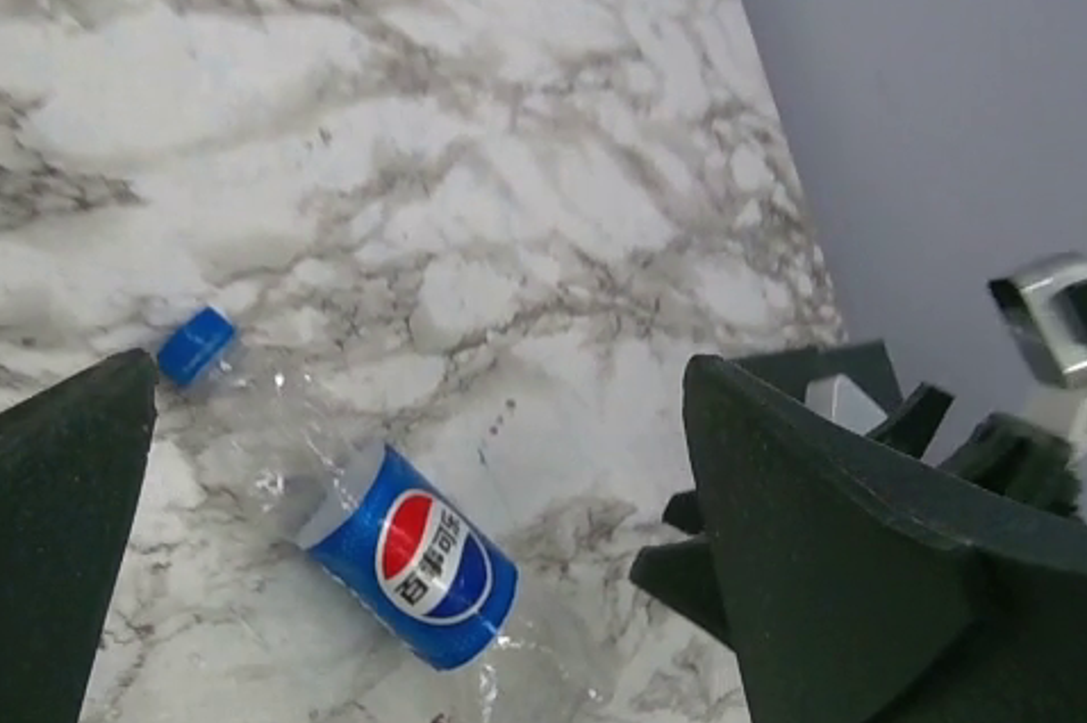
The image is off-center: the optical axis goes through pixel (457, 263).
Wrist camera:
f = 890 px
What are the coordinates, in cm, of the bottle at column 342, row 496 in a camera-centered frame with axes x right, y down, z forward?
(-4.5, 9.1, 34.8)
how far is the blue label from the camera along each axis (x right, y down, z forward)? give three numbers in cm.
(-0.8, 12.2, 33.8)
